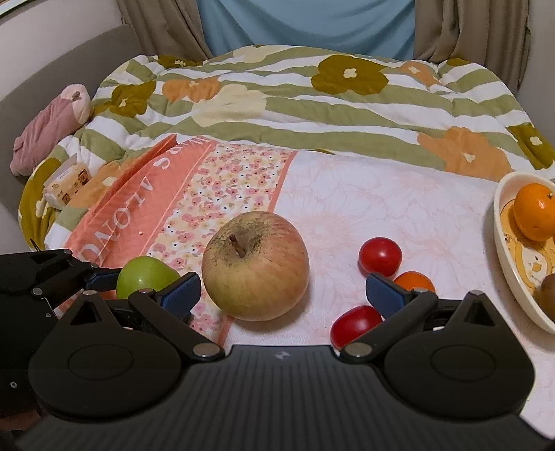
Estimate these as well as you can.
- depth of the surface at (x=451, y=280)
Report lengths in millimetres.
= 174
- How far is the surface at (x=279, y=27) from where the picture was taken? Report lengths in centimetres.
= 112.7
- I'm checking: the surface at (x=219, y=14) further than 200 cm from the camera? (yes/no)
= no
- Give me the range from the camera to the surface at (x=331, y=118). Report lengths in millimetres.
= 651
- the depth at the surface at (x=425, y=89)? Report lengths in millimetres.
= 644
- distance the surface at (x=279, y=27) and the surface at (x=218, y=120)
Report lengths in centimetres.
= 84.7
